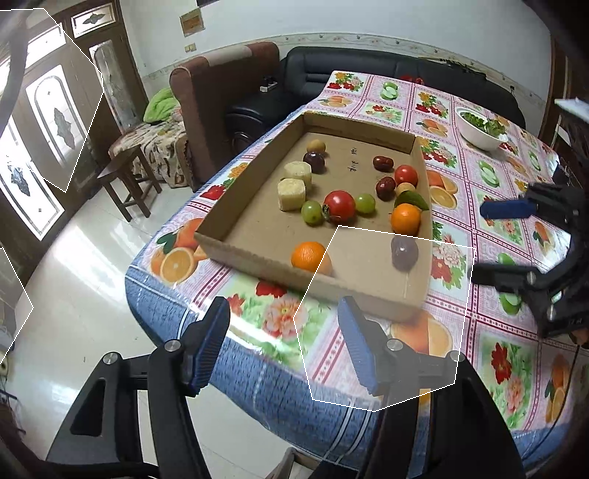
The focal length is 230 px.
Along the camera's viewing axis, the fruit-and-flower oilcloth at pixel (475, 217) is 227 mm out.
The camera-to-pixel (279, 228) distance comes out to 237 mm.
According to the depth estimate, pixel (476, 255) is 193 mm from the camera.
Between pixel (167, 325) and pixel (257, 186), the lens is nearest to pixel (167, 325).
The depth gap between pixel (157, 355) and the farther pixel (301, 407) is 66 mm.
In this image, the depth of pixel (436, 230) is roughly 221 mm.
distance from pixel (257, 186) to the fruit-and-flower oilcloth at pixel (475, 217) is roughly 302 mm
